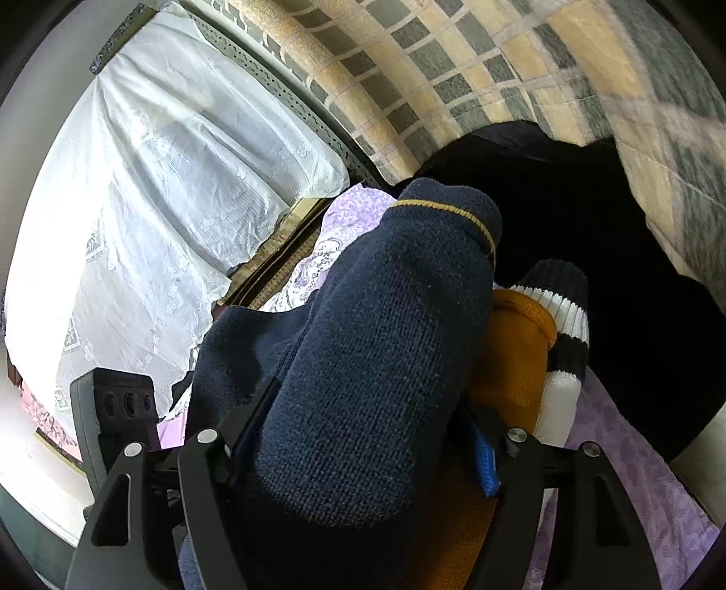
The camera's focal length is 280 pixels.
### i need the depth for the surface at column 439, row 152
Reply in plain English.
The camera is 29 centimeters from the surface at column 439, row 152.

### Find the depth of the surface at column 340, row 150. Reply in plain English.
The camera is 71 centimeters from the surface at column 340, row 150.

### What's the depth to the surface at column 218, row 218? Reply in plain English.
About 63 centimeters from the camera.

### Checking: how far is the surface at column 261, row 174 from my camera right now? Reply in plain English.
Its depth is about 64 centimeters.

### What's the depth of the surface at column 397, row 149 in this frame? Reply in plain English.
About 27 centimeters.

